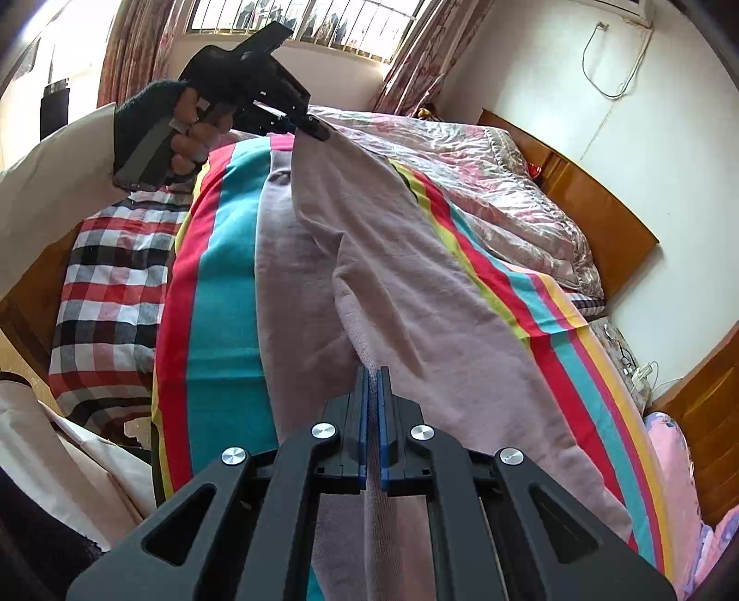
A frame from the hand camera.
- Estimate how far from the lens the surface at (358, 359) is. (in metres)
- ~0.197 m.
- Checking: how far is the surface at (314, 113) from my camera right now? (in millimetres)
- ~1126 mm.
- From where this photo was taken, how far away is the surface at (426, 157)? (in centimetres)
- ~122.3 cm.
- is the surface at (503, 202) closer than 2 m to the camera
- Yes.
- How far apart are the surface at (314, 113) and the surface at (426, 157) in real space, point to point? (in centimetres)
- ~58.3 cm.
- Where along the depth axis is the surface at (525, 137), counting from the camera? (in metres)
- ~1.375 m.
